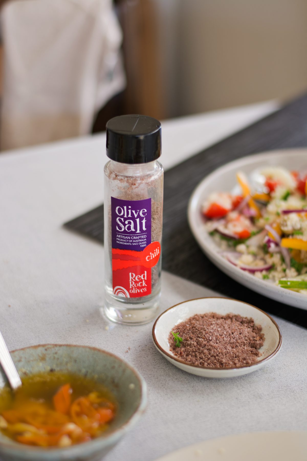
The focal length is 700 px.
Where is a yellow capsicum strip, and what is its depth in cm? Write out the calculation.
Position in the image: (247, 192)
Edge pixels: (238, 171), (258, 217)
Size in pixels = sqrt((258 - 238)^2 + (217 - 171)^2) = 50 px
Real size: about 4.4 cm
Depth = focal length * real size / size in pixels = 700 * 4.4 / 50 = 61.6 cm
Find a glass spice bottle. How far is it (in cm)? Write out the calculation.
Position in the image: (132, 218)
Edge pixels: (132, 323), (134, 115)
Size in pixels = sqrt((134 - 132)^2 + (323 - 115)^2) = 208 px
Real size: about 13.3 cm
Depth = focal length * real size / size in pixels = 700 * 13.3 / 208 = 44.8 cm
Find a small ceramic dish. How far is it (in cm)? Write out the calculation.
Position in the image: (220, 309)
Edge pixels: (152, 328), (281, 338)
Size in pixels = sqrt((281 - 152)^2 + (338 - 328)^2) = 129 px
Real size: about 8.4 cm
Depth = focal length * real size / size in pixels = 700 * 8.4 / 129 = 45.6 cm
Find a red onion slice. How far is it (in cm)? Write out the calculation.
Position in the image: (243, 267)
Edge pixels: (223, 255), (269, 270)
Size in pixels = sqrt((269 - 223)^2 + (270 - 255)^2) = 48 px
Real size: about 3.6 cm
Depth = focal length * real size / size in pixels = 700 * 3.6 / 48 = 52.5 cm
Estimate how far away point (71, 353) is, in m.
0.42
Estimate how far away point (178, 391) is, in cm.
42.8
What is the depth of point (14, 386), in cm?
40.1
